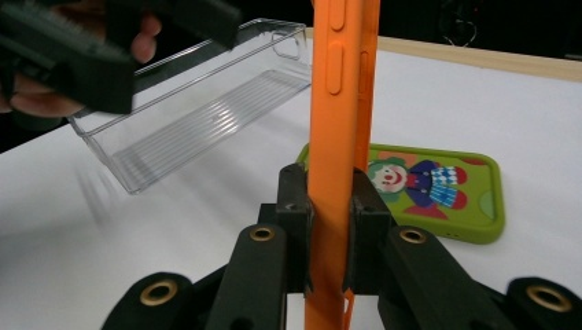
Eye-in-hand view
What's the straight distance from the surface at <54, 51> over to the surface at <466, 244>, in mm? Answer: It comes to 221mm.
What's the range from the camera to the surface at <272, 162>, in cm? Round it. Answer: Roughly 28cm from the viewpoint.
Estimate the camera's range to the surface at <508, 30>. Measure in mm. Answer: Roughly 1233mm from the viewpoint.
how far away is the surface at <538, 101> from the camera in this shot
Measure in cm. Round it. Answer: The surface at <538, 101> sits about 27cm away.
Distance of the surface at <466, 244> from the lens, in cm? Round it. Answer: 18cm from the camera.
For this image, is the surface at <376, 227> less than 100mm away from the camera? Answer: Yep.
